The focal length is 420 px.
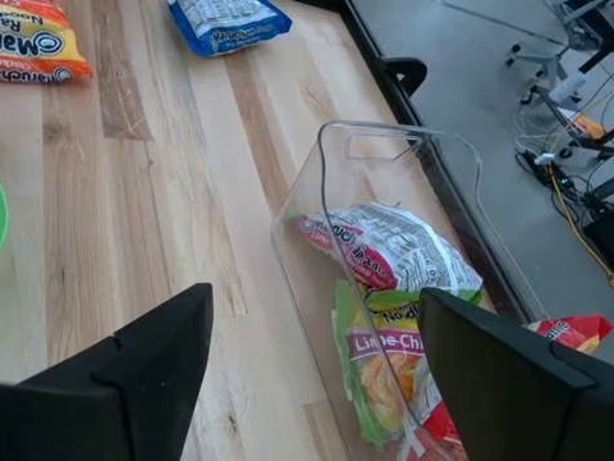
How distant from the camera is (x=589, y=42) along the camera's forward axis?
329.4 cm

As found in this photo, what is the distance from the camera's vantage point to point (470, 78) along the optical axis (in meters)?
3.073

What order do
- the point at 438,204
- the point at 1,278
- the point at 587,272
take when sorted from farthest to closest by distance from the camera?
the point at 587,272, the point at 438,204, the point at 1,278

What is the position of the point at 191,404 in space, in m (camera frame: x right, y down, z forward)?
(-0.025, 0.037, 0.088)

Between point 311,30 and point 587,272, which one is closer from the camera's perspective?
point 311,30

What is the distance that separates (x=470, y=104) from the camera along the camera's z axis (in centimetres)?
284.9

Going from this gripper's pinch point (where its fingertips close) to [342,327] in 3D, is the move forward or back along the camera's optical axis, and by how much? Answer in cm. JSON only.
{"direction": "forward", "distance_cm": 18.4}

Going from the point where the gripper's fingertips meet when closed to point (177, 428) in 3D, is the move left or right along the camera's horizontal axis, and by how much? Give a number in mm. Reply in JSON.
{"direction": "left", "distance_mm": 29}

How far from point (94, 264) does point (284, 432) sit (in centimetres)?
17.0

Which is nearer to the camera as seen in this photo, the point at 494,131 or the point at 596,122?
the point at 494,131

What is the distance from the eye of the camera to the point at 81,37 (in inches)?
14.67

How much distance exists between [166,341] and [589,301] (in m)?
2.602

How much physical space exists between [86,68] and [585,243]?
9.331 feet

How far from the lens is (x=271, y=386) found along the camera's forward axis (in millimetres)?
285

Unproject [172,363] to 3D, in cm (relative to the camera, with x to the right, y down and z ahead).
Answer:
(-2.5, 2.4, 7.4)

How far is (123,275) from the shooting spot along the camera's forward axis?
27.6 cm

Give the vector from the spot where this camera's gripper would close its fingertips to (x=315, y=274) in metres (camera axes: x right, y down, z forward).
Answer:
(0.003, 0.018, 0.241)

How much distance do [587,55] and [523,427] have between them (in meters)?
4.177

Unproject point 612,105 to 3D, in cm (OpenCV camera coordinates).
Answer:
(225.4, -92.4, 322.8)

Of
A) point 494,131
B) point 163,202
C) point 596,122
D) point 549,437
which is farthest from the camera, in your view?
point 596,122

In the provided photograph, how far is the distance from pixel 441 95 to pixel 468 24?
1305 millimetres

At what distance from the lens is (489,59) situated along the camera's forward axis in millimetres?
3381

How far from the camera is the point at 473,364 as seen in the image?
0.273 ft

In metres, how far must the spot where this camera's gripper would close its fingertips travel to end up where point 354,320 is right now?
0.184

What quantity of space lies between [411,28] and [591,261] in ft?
6.511

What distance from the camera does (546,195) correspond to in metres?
2.645

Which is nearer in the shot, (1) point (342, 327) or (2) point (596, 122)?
(1) point (342, 327)
